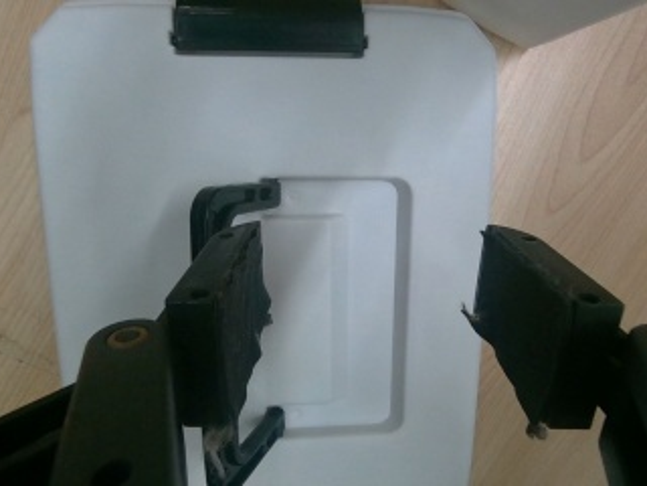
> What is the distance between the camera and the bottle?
I can't see the bottle here.
> the depth at the surface at 633,126?
20.1 cm
> Tell me how far into the scene the surface at 389,122 sits, measured from the camera.
17.0 cm
> Locate the handle and estimate the distance from the camera (cm).
229,199, 13.0 cm
